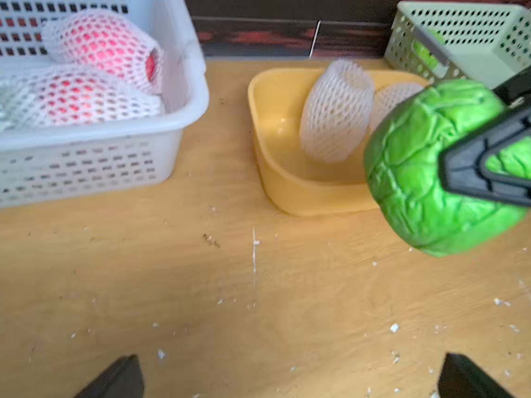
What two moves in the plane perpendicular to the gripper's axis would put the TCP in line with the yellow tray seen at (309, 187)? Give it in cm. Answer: Aligning the claw with the yellow tray seen at (309, 187) in the end effector's frame takes 2.1 cm to the right and 2.9 cm down.
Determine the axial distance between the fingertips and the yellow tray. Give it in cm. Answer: Looks like 18.0 cm.
